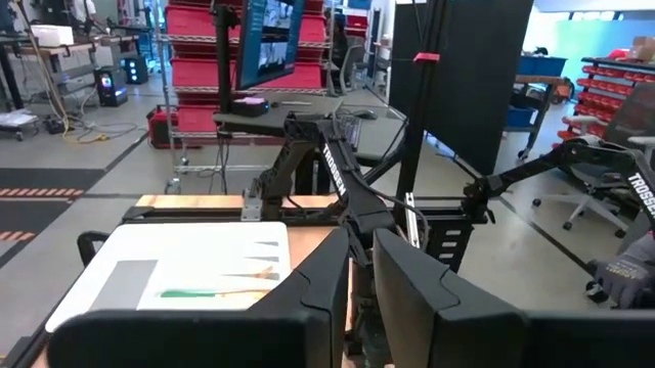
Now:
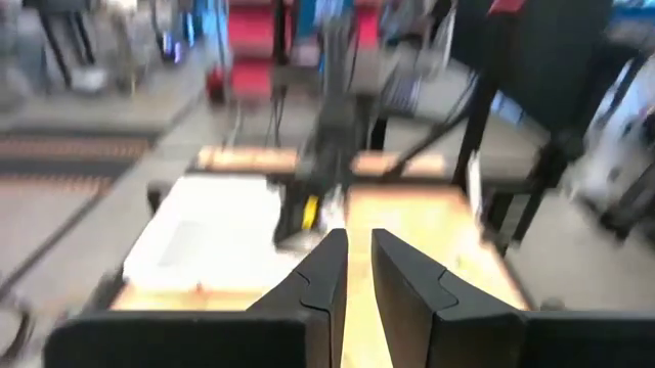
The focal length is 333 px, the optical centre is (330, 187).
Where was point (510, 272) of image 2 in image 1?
hidden
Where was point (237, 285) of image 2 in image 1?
hidden
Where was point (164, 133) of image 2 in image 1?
[100, 175]
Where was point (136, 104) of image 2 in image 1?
[69, 147]
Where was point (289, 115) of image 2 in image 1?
[234, 157]
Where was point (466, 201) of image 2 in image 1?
[405, 237]
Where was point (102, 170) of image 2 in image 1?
[23, 217]
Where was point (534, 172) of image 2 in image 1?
[465, 208]
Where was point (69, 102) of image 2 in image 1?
out of view
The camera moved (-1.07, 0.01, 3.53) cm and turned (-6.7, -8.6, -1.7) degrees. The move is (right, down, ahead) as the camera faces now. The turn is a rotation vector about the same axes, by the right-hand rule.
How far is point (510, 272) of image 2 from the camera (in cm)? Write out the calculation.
Same point in image 1: hidden, so can't triangulate
Estimated depth: about 66.0 cm
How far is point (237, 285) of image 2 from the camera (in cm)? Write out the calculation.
Same point in image 1: hidden, so can't triangulate
Estimated depth: about 58.2 cm
